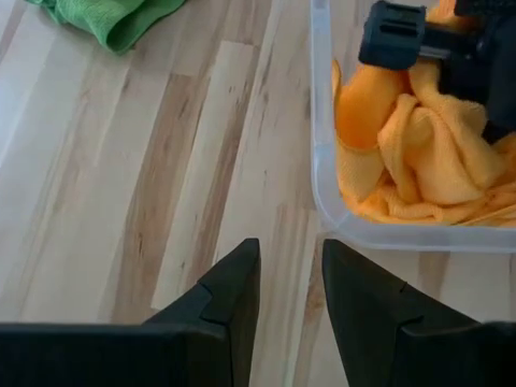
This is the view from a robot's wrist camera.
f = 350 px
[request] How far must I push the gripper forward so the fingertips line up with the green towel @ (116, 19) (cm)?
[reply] 27.9
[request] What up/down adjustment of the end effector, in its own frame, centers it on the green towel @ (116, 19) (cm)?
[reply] up 10.3
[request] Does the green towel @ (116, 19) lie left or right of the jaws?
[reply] left
